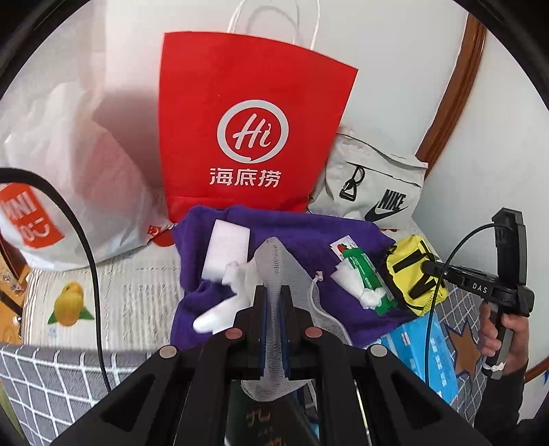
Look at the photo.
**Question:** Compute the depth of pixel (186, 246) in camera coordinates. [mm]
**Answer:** 250 millimetres

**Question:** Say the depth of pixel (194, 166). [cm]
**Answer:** 24.4 centimetres

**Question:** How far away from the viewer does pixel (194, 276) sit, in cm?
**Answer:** 22.2 centimetres

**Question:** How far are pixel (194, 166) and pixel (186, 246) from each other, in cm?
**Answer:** 10.2 centimetres

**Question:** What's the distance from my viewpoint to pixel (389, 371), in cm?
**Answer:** 5.1 centimetres

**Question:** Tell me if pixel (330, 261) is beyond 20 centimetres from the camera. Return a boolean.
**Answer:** true

